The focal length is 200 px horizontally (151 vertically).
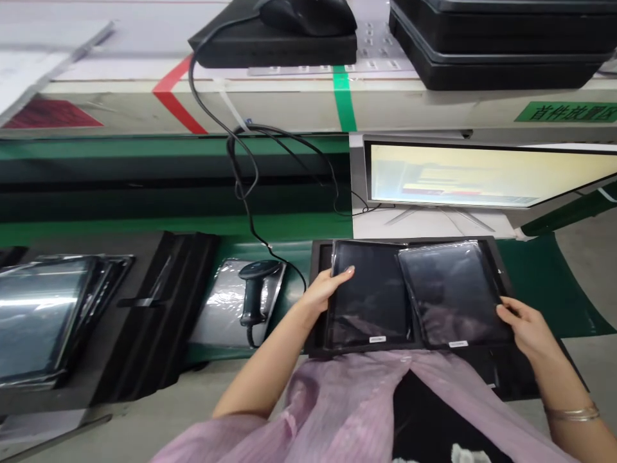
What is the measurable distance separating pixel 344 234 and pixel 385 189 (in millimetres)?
214

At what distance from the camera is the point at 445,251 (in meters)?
0.343

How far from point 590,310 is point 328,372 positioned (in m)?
0.697

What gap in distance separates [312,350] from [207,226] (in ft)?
1.599

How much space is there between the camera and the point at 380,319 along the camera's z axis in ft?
1.660

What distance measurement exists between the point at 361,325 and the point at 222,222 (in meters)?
0.517

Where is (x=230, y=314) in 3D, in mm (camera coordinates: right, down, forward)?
(-171, 256, 555)

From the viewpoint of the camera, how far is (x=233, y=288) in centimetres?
58.9

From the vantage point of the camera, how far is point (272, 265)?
0.540m

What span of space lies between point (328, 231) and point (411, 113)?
44.2 centimetres

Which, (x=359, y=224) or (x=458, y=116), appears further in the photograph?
(x=359, y=224)

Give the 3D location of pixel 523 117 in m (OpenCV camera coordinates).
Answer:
(0.224, -0.164, 0.161)

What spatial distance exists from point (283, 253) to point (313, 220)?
0.157 m

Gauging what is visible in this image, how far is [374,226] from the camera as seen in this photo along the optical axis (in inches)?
22.32

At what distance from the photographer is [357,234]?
57.5 centimetres

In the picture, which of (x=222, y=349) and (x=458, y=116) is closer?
(x=458, y=116)

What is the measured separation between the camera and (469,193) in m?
0.373

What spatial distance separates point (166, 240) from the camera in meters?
0.588

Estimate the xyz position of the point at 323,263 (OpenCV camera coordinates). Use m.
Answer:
(0.037, 0.098, 0.487)

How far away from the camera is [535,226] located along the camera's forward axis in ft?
1.265
